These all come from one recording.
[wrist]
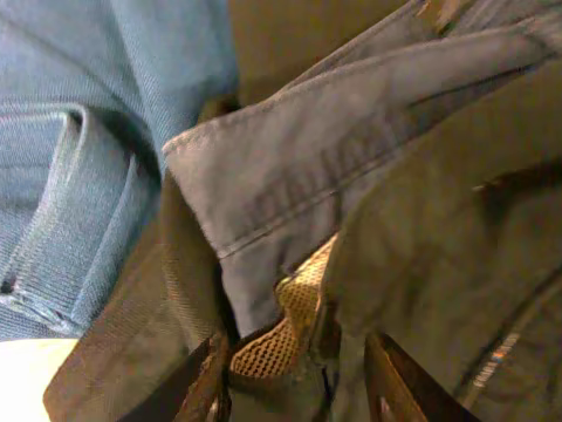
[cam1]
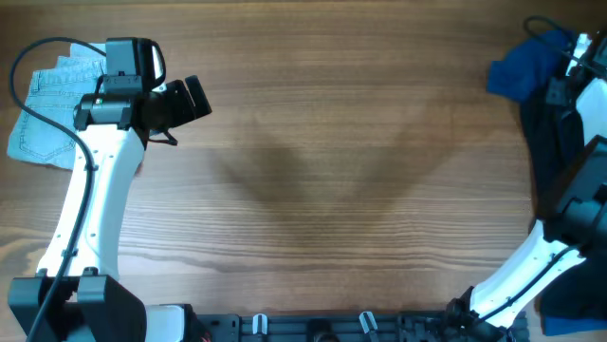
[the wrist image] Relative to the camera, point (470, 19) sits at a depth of 16.1 centimetres.
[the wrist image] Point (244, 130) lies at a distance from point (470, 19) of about 11.8 centimetres.
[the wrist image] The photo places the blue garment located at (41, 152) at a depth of 14.3 centimetres.
